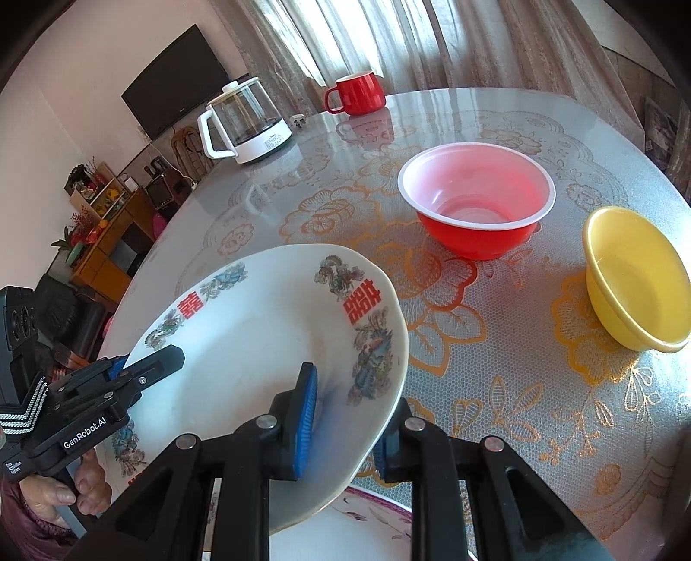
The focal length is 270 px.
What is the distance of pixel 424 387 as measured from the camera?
0.14 metres

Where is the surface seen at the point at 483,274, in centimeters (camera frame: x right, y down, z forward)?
(10.3, -2.0, 17.0)

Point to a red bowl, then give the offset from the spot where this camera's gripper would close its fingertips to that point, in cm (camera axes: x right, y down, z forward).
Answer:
(475,207), offset (12.0, -12.1, 7.5)

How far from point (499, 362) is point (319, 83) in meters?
1.77

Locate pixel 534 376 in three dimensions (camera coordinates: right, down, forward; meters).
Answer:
(0.114, 0.044, 0.121)

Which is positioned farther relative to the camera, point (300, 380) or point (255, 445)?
point (300, 380)

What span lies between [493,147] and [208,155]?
487 millimetres

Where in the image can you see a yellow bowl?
(635, 276)

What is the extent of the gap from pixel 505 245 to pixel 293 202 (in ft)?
0.83

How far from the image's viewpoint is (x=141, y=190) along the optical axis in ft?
6.64

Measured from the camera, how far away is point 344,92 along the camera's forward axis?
0.41m

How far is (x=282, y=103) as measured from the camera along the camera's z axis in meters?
1.35

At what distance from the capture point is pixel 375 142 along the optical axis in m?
0.34

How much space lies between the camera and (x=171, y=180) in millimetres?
1868

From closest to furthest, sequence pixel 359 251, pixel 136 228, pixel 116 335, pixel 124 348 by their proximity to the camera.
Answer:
pixel 359 251 < pixel 124 348 < pixel 116 335 < pixel 136 228

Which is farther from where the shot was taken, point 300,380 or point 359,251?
point 359,251

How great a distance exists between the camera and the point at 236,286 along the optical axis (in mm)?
190

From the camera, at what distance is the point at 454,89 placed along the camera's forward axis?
0.42 m

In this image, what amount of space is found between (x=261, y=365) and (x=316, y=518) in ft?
0.33
